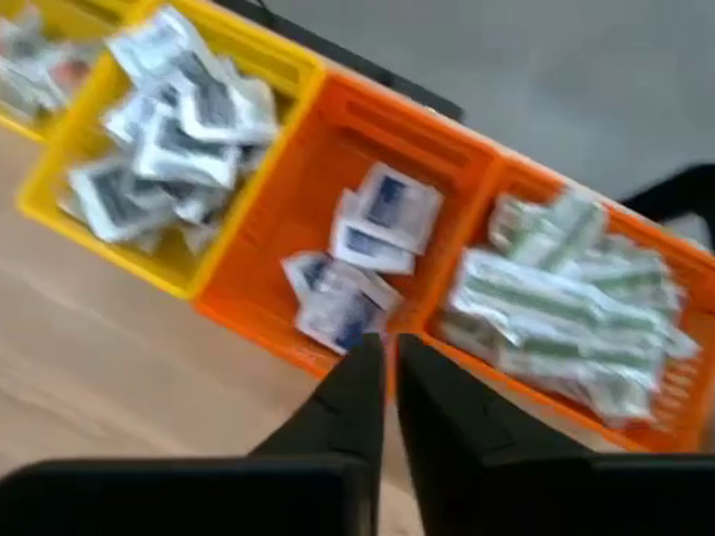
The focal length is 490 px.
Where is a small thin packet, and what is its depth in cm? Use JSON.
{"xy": [396, 209], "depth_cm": 30.6}
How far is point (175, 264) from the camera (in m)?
0.296
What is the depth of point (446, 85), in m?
1.216
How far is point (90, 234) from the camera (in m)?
0.262
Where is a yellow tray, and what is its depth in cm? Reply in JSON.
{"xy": [268, 57], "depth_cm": 28.2}
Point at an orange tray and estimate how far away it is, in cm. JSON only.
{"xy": [364, 127], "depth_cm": 29.6}
